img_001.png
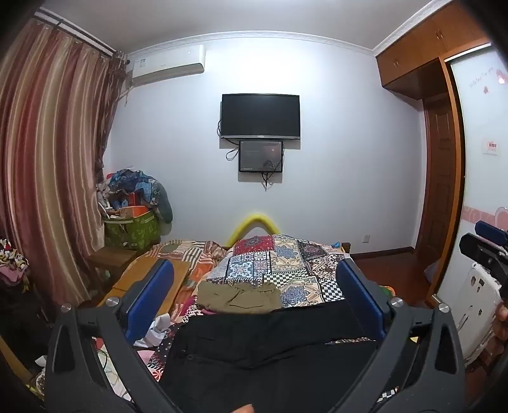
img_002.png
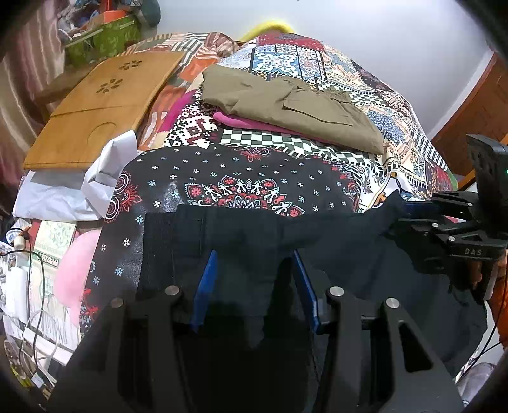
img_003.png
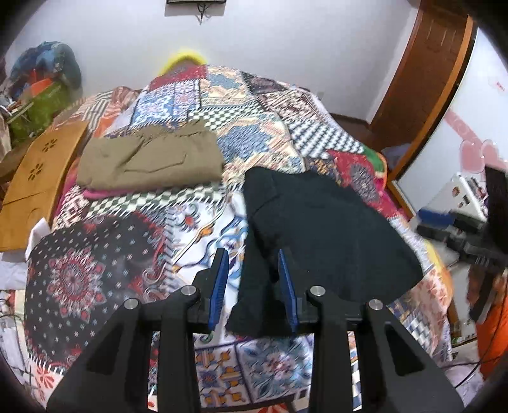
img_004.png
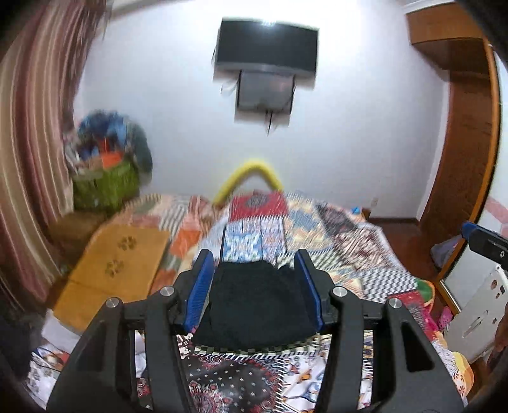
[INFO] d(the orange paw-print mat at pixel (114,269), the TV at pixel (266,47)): 1.52 m
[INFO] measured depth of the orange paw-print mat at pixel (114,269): 0.51 m
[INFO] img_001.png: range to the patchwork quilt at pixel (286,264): 0.94 m
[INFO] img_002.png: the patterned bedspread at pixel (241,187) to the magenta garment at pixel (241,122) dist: 0.15 m
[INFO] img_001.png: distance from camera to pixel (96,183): 1.44 m
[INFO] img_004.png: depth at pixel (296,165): 1.53 m
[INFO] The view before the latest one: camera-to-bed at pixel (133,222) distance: 0.23 m
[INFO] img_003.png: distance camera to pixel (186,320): 0.06 m
